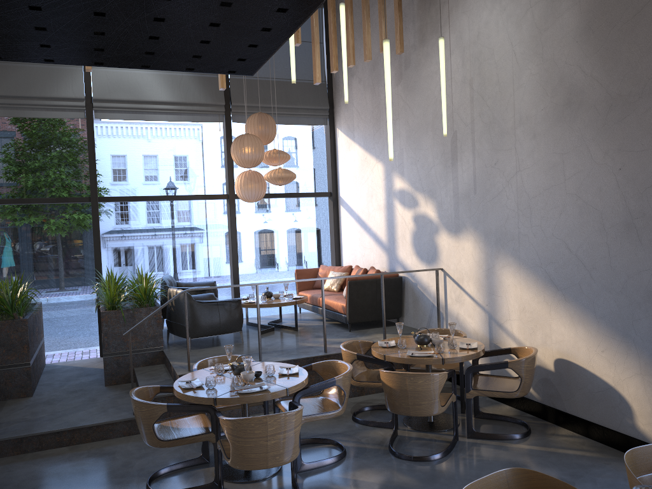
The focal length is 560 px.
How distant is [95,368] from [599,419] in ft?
20.3

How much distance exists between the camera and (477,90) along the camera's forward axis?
617 cm

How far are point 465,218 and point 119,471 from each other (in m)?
4.37

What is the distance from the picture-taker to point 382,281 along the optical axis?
6.67 meters

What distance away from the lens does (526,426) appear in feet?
17.3

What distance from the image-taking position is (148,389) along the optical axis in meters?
4.61

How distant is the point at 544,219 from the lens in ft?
17.6

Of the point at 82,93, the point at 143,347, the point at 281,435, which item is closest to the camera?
the point at 281,435

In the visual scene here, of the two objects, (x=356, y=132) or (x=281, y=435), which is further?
(x=356, y=132)

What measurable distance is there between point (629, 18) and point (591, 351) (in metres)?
2.74

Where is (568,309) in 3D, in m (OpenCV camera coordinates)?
(2.21, 0.59, 5.13)

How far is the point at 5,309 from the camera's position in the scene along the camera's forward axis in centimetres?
640

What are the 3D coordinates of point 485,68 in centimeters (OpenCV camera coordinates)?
(170, -188, 602)

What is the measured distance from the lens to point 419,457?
15.3 feet

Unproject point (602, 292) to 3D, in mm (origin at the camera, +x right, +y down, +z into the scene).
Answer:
(2341, 407, 4778)

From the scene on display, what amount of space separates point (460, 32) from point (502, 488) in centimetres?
553

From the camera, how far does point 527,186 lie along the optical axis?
18.2 feet

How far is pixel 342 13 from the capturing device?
227 inches

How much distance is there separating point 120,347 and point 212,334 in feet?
3.66

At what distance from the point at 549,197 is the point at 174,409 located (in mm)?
3775

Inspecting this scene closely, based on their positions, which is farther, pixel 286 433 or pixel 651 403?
pixel 651 403

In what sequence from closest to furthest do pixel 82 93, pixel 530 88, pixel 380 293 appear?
pixel 530 88 → pixel 380 293 → pixel 82 93

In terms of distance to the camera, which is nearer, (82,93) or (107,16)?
(107,16)
